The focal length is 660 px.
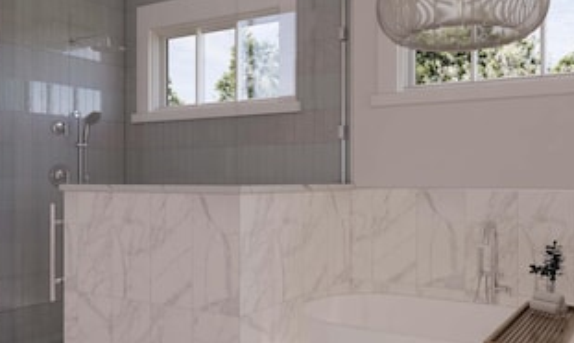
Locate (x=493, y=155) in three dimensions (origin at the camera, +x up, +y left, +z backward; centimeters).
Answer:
(8, -107, -340)

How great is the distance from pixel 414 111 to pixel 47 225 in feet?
7.14

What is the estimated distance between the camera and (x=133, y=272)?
337 centimetres

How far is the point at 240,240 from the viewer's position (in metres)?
2.99

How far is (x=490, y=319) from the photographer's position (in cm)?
322

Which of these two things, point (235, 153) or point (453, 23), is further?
point (235, 153)

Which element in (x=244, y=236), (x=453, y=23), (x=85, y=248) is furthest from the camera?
(x=85, y=248)

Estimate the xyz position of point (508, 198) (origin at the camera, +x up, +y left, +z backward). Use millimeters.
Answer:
(-134, -1128, -3349)

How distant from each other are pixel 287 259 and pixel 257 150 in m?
0.64

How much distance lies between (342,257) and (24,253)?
5.96 ft

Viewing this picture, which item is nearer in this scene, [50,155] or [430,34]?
[430,34]

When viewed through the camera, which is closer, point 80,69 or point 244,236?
point 244,236

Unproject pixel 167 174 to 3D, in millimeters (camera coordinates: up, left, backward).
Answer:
(-12, 665, -3678)

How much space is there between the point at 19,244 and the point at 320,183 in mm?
1765

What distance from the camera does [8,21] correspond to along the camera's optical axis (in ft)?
12.5

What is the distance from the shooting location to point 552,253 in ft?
10.4

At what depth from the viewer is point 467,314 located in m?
3.30

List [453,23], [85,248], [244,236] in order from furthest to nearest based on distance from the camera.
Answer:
[85,248]
[244,236]
[453,23]

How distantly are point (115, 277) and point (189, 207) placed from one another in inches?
24.7

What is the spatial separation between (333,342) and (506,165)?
1.29 m

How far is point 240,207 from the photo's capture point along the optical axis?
9.80 feet

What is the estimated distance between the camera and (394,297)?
348 centimetres

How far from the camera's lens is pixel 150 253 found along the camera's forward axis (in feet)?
10.9
